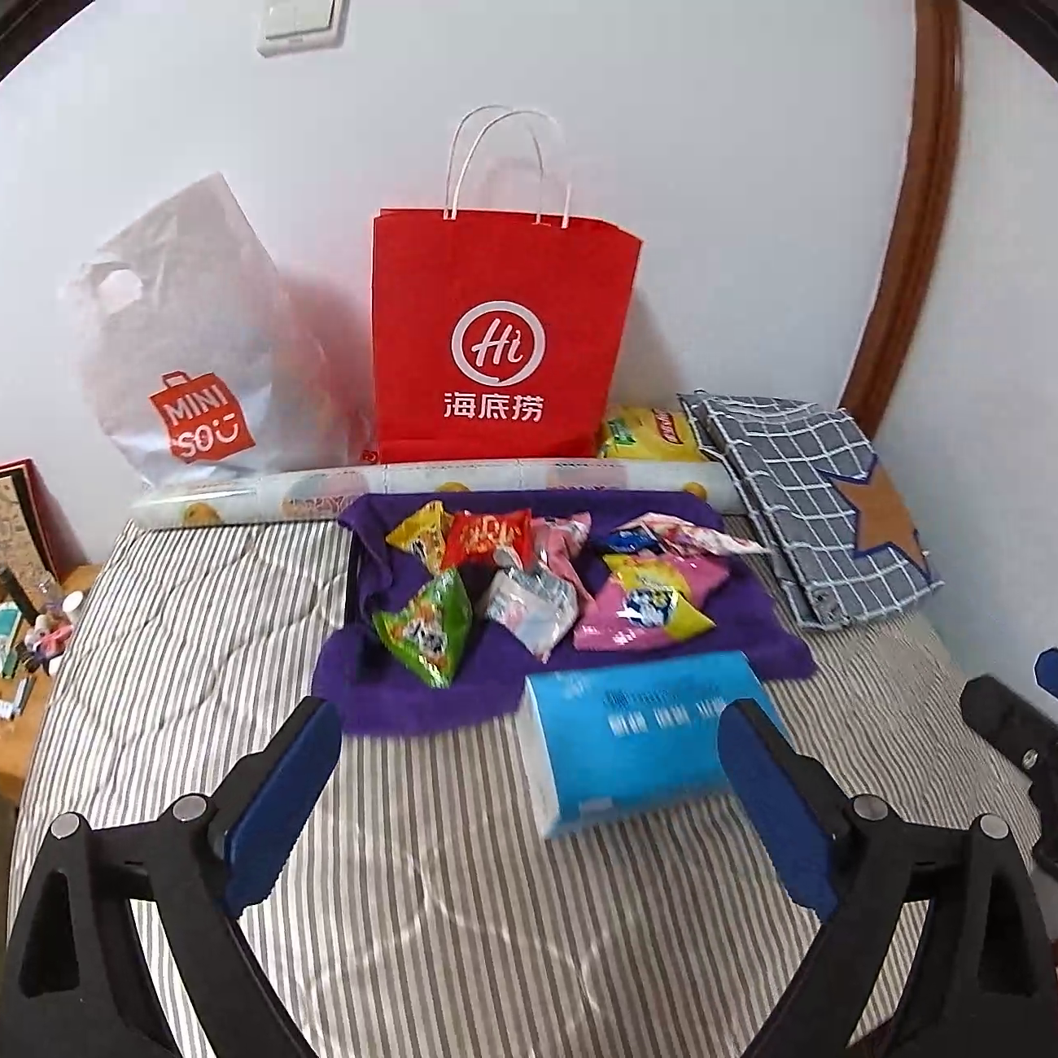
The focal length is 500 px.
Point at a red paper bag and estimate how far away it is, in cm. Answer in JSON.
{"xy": [495, 313], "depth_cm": 39.8}
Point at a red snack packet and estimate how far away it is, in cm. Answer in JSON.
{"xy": [477, 534], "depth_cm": 36.1}
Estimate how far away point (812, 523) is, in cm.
48.0
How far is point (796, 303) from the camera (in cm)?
54.1
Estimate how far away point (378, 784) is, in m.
0.28
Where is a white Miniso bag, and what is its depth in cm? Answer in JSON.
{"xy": [205, 376], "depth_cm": 33.8}
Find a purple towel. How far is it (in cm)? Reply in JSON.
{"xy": [377, 696], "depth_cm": 28.7}
